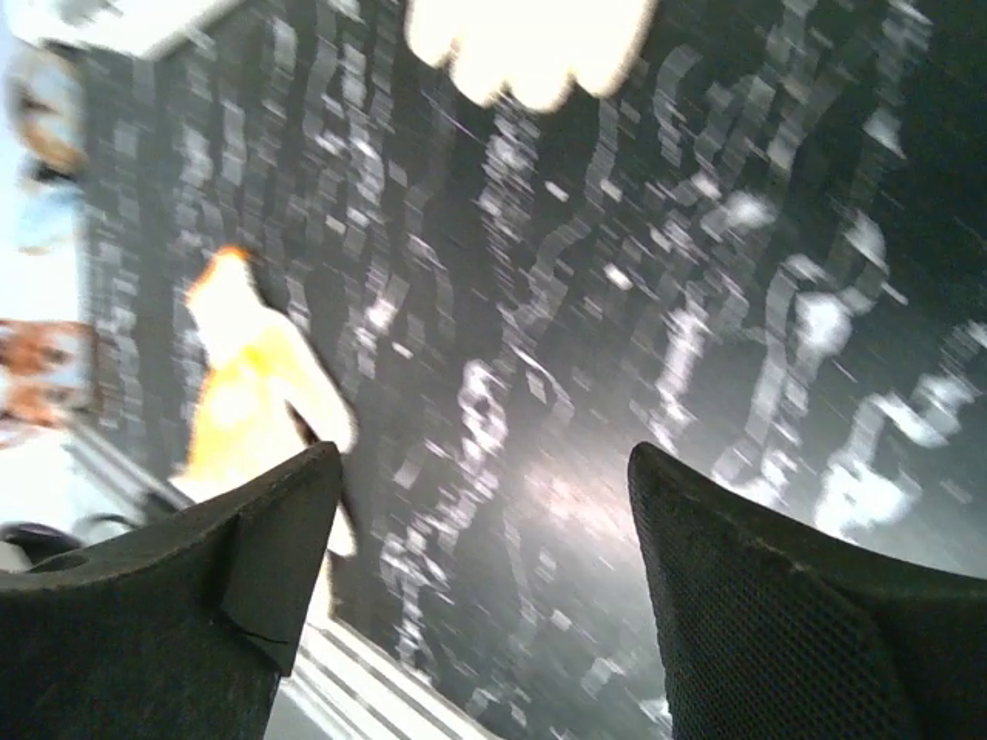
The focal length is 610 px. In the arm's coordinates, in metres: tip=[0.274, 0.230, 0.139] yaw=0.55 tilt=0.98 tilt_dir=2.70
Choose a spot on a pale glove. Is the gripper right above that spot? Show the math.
Pale glove: at (532, 39)
Going straight down, the gripper lands at: (681, 403)
Gap right in the image ≈ -0.067 m
Gap up in the image ≈ 0.155 m
Image right, in the arm's axes = (cos(yaw), sin(yaw)) = (cos(0.55), sin(0.55)) = (0.853, 0.523)
Image up, in the arm's axes = (-sin(yaw), cos(yaw)) = (-0.523, 0.853)
Move = gap right × image right + gap up × image up = -0.067 × (0.853, 0.523) + 0.155 × (-0.523, 0.853) = (-0.138, 0.097) m
Target = tip + move = (0.274, 0.230) + (-0.138, 0.097) = (0.136, 0.327) m
Distance to move = √((-0.138)² + 0.097²) = 0.169 m
Lined up (within 0.02 m)? 0.169 ≥ 0.02, so no
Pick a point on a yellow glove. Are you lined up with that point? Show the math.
Yellow glove: at (247, 401)
Going straight down, the gripper lands at: (681, 403)
Gap right in the image ≈ -0.287 m
Gap up in the image ≈ -0.023 m
Image right, in the arm's axes = (cos(yaw), sin(yaw)) = (cos(0.55), sin(0.55)) = (0.853, 0.523)
Image up, in the arm's axes = (-sin(yaw), cos(yaw)) = (-0.523, 0.853)
Move = gap right × image right + gap up × image up = -0.287 × (0.853, 0.523) + (-0.023) × (-0.523, 0.853) = (-0.233, -0.170) m
Target = tip + move = (0.274, 0.230) + (-0.233, -0.170) = (0.041, 0.060) m
Distance to move = √((-0.233)² + (-0.170)²) = 0.288 m
Lined up (within 0.02 m)? 0.288 ≥ 0.02, so no
